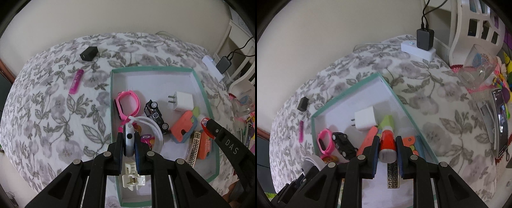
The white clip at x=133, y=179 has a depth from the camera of 12.5 cm.
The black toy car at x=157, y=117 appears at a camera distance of 17.3 cm.
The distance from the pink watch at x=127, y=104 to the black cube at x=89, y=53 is 21.2 cm.
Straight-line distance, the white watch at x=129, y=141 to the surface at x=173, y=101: 16.3 cm.
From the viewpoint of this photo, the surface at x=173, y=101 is 21.3 cm away.
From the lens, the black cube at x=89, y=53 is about 25.9 cm away.
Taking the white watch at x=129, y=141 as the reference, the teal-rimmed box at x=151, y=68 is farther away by 12.9 cm.
